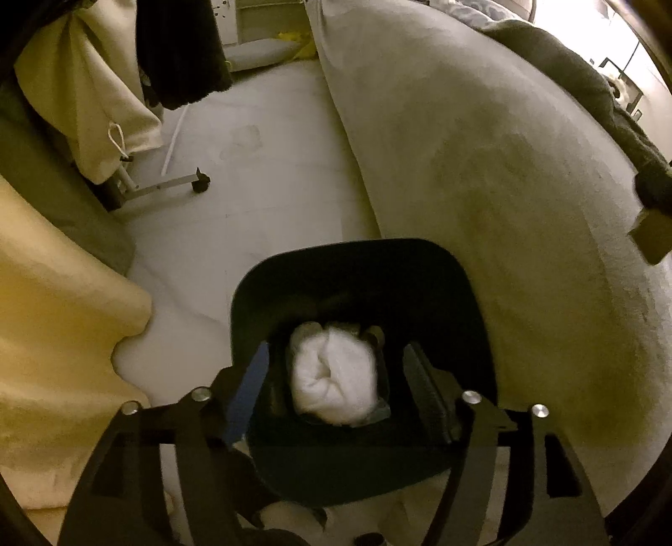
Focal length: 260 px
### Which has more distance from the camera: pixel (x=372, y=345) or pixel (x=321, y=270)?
Pixel (x=372, y=345).

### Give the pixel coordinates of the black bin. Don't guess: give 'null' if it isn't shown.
(x=361, y=269)

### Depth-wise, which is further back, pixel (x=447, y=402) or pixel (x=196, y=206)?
Pixel (x=196, y=206).

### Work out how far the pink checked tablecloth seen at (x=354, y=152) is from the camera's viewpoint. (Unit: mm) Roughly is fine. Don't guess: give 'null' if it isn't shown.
null

